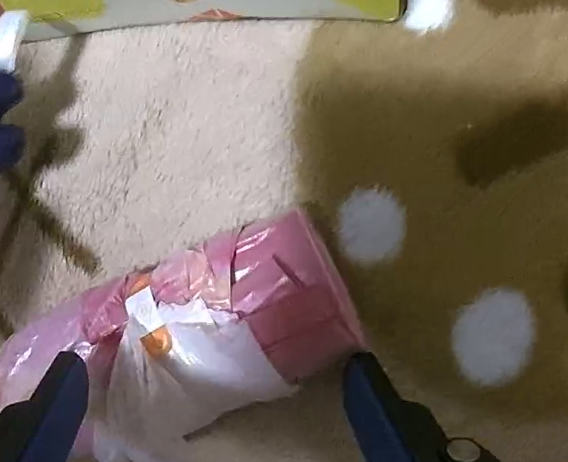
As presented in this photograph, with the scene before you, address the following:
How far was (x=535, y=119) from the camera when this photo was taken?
12.0 centimetres

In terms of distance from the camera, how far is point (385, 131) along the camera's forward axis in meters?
0.131

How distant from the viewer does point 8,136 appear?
0.123 metres

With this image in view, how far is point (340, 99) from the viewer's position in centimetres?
13.5

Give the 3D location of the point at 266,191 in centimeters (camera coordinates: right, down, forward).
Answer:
(-0.5, -1.2, 13.7)

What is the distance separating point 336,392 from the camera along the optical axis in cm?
12.7

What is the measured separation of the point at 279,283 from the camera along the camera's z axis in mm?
109

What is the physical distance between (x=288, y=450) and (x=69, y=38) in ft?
0.576

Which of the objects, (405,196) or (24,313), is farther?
(24,313)

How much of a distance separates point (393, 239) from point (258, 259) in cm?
4.1

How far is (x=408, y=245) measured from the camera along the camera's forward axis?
12.7 cm

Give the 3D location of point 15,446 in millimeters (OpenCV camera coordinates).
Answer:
(-47, 39, 65)

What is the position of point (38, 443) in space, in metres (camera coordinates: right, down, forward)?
(-0.045, 0.040, 0.070)

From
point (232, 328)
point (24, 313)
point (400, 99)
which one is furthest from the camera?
point (24, 313)

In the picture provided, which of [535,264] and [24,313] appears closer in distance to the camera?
[535,264]

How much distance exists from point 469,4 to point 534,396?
4.72 inches

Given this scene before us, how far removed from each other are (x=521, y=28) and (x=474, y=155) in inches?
1.87

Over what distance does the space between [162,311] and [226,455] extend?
5.7cm

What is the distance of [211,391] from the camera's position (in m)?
0.111

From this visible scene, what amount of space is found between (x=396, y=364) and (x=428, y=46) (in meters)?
0.095

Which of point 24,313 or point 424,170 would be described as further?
point 24,313

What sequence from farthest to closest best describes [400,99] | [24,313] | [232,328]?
[24,313] > [400,99] > [232,328]

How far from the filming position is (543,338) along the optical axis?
11.4 centimetres
